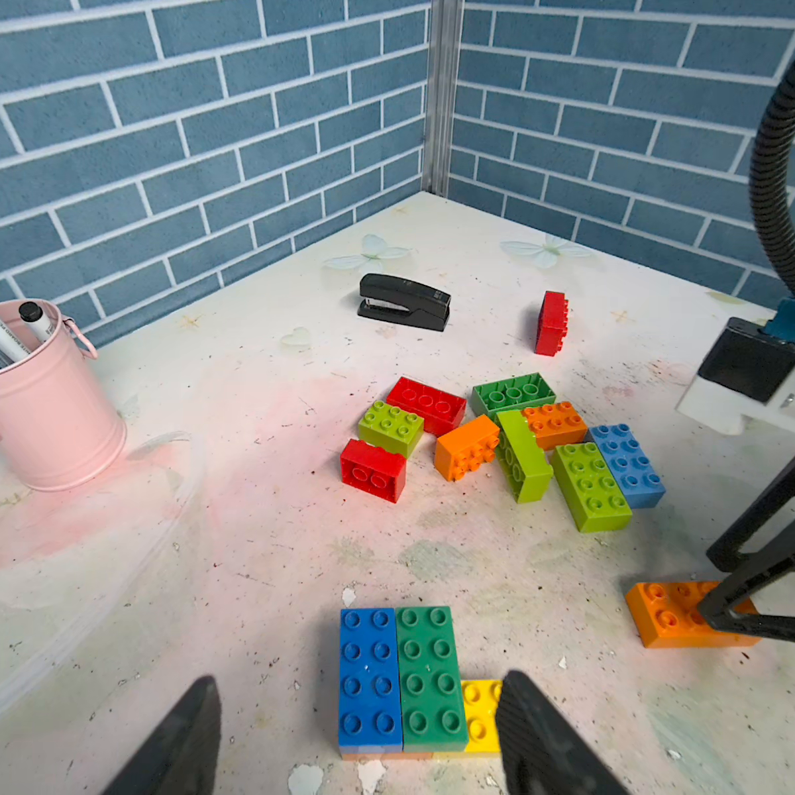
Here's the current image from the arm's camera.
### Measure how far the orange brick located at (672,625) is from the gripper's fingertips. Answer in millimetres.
256

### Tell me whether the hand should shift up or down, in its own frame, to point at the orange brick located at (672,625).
down

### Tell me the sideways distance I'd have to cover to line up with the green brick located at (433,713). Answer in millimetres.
37 to the right

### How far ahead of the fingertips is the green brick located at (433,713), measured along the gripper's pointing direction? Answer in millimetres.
76

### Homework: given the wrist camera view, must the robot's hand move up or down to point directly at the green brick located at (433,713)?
down

